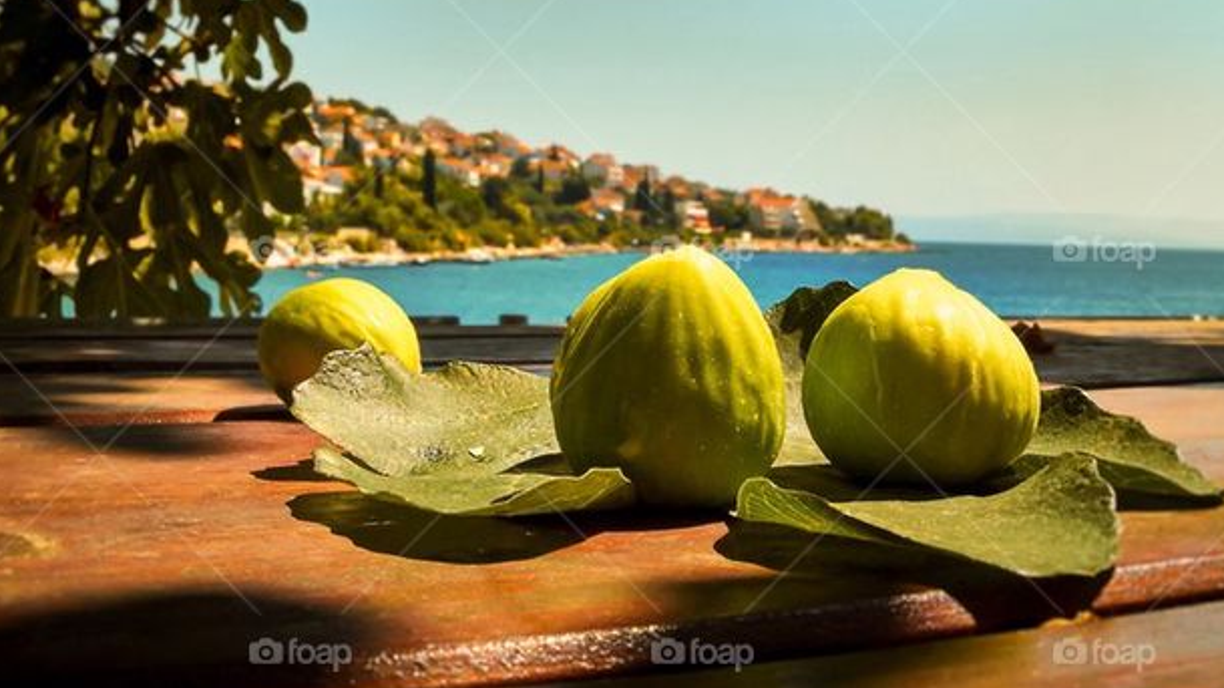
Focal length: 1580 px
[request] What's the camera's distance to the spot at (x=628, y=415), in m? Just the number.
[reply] 0.339
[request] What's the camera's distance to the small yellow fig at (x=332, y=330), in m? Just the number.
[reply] 0.466
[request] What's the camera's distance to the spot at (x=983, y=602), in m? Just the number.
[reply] 0.274
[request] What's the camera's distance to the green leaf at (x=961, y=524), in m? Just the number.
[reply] 0.299
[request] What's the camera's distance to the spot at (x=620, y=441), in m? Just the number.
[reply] 0.341
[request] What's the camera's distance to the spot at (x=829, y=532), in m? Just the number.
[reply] 0.308
